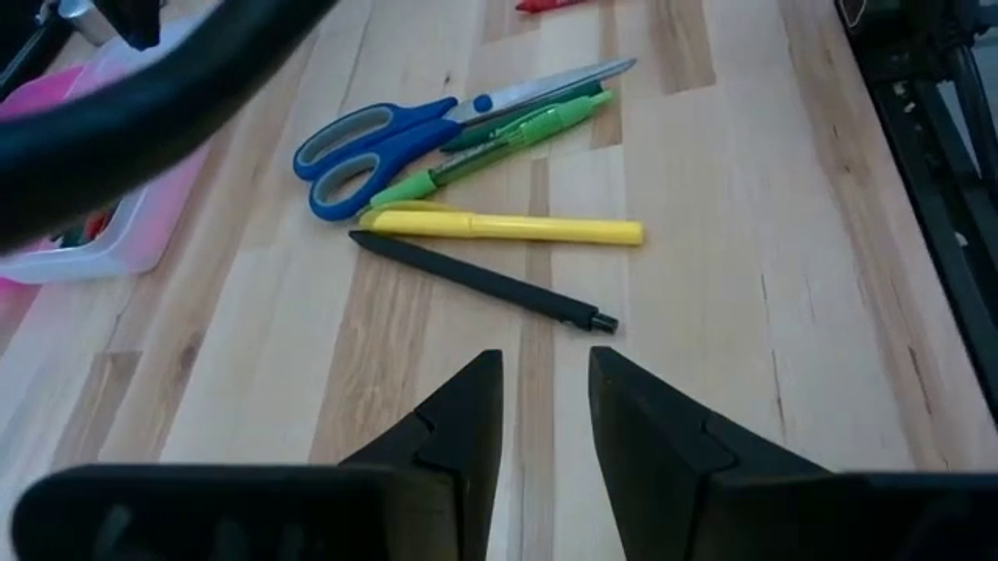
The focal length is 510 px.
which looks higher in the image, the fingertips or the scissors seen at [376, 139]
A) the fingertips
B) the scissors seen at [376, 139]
B
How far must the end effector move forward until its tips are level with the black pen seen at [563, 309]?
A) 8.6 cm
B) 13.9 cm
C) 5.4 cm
A
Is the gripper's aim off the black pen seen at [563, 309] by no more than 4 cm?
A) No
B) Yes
B
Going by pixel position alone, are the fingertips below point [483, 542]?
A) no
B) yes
A
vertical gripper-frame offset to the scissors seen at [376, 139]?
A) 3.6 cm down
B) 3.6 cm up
B
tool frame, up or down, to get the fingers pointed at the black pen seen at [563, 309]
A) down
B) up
A
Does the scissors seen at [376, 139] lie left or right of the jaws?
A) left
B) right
A
